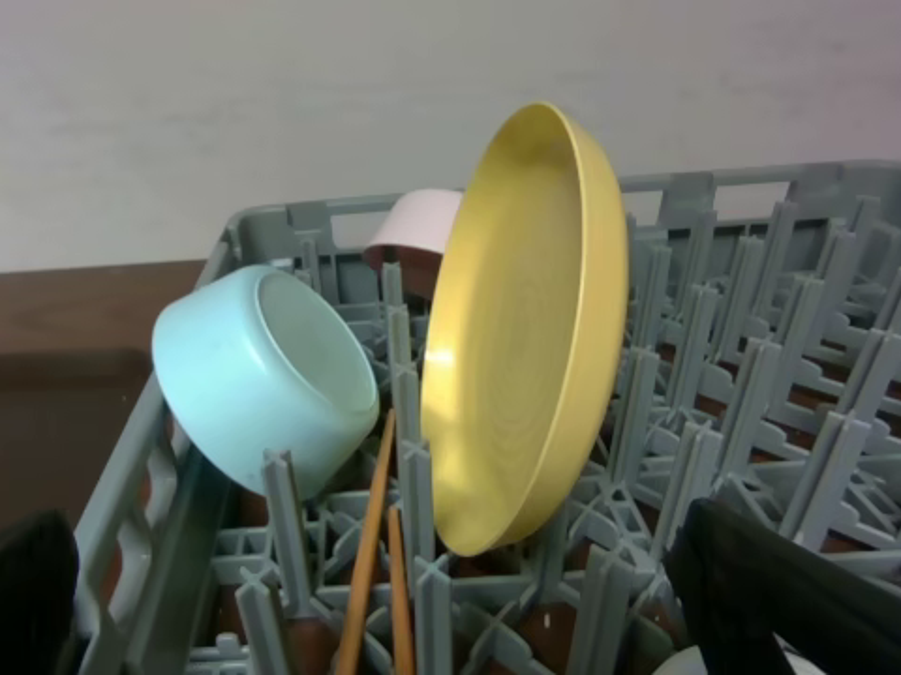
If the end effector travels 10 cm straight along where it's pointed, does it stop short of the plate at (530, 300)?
yes
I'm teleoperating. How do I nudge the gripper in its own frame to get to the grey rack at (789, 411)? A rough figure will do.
right 24 cm, down 11 cm, forward 22 cm
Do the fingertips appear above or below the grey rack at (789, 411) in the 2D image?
below
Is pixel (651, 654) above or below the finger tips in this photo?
below
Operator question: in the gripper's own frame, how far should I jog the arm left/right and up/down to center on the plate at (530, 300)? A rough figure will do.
right 7 cm, down 3 cm
